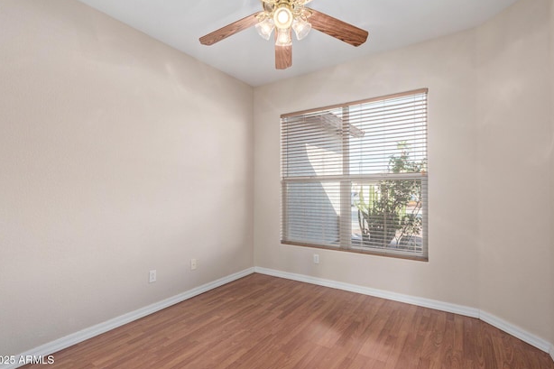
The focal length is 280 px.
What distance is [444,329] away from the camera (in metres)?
2.44

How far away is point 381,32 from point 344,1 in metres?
0.66

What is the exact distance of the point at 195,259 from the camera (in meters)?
3.29

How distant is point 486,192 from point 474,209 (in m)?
0.20

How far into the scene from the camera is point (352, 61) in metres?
3.39

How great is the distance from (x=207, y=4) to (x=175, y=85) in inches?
39.3

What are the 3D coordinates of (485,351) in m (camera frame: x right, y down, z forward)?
(1.60, 1.28, 2.12)

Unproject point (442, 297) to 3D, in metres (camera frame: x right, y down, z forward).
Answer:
(1.68, 1.15, 2.82)

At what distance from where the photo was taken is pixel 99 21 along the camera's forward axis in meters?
2.45

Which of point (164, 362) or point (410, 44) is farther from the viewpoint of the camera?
point (410, 44)

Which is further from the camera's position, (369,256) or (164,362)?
(369,256)

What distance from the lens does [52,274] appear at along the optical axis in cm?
215

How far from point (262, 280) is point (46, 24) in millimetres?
3423

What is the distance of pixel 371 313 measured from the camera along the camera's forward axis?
278cm

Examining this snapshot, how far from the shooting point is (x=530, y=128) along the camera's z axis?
2243 millimetres

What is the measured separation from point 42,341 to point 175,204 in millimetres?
1512

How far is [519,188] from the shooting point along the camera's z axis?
2.33 meters

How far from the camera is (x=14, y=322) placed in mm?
1968

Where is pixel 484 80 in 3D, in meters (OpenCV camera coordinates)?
(1.95, -0.97, 2.60)

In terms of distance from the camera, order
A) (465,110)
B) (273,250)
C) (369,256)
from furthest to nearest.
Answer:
(273,250) → (369,256) → (465,110)

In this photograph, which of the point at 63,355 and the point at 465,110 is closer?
the point at 63,355

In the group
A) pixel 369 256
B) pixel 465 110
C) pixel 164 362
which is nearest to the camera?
pixel 164 362

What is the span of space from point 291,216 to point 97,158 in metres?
2.45
